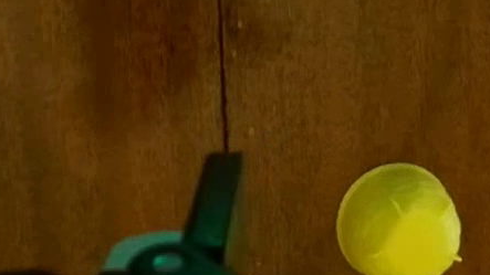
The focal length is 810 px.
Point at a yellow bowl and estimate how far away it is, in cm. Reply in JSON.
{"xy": [399, 226], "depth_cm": 36.1}
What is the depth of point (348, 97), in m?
0.390
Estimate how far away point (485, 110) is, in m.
0.401
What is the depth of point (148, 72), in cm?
37.2
